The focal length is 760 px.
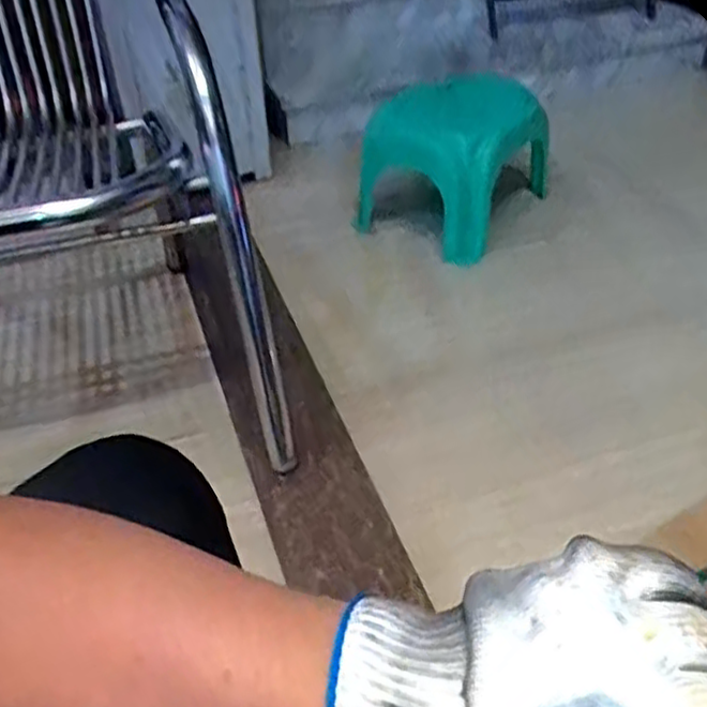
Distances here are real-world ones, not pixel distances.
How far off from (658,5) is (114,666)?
8.648ft

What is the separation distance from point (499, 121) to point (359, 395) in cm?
64.3

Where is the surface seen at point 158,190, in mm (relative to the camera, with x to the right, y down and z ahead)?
(-218, -182, 845)

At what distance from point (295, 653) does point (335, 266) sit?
4.289ft

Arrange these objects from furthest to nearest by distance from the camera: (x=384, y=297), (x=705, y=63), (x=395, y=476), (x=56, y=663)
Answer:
(x=705, y=63), (x=384, y=297), (x=395, y=476), (x=56, y=663)

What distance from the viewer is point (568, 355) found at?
116.5 cm

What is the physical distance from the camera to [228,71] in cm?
161.7

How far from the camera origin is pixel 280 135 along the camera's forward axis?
202.2 cm

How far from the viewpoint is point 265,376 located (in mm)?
1052

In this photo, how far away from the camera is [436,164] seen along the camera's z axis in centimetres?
146.2

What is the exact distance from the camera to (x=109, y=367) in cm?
111.9

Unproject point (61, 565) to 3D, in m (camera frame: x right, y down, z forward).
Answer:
(-0.109, 0.079, 0.282)

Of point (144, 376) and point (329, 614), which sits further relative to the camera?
point (144, 376)

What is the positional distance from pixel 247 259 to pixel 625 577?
83.2 cm

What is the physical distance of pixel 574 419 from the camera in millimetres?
1133

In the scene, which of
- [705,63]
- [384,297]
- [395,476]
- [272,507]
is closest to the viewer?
[272,507]

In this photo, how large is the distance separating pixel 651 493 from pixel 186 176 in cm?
72.4

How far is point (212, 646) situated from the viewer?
26.4 cm

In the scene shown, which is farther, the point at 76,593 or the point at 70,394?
the point at 70,394

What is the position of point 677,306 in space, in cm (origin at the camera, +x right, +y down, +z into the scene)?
(54.7, -7.9, 127.9)

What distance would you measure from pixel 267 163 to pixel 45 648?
1.794 m

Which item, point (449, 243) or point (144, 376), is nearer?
point (144, 376)

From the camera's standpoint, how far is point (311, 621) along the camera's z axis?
27.1 centimetres
